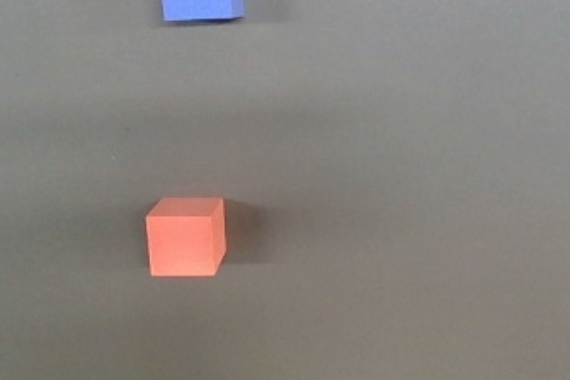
Query: is the orange block located at (188, 236) less than 200 mm across
Result: Yes
Query: To be centred horizontally in the shot, must the orange block located at (188, 236) move to the right or to the left?
Result: Right
